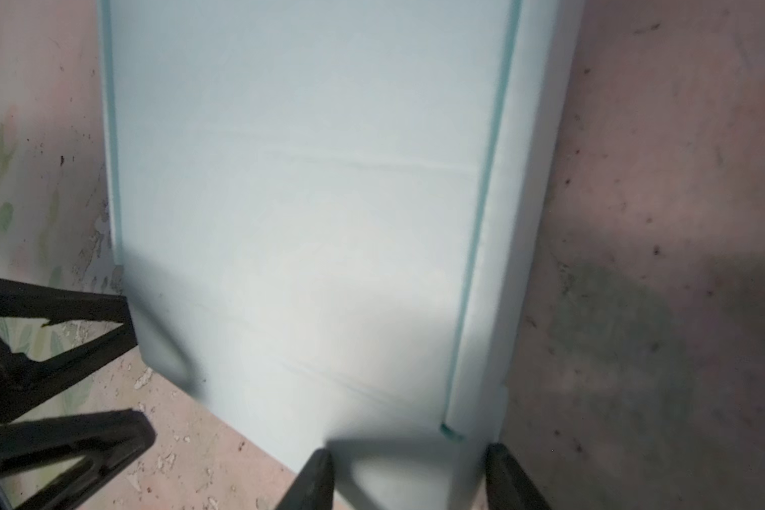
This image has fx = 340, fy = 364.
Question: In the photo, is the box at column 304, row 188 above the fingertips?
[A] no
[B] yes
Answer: B

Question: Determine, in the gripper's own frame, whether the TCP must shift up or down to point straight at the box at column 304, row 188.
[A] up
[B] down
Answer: A

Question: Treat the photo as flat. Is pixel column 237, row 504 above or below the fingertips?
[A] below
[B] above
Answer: A

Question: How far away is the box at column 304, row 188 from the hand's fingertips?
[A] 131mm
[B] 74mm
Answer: B

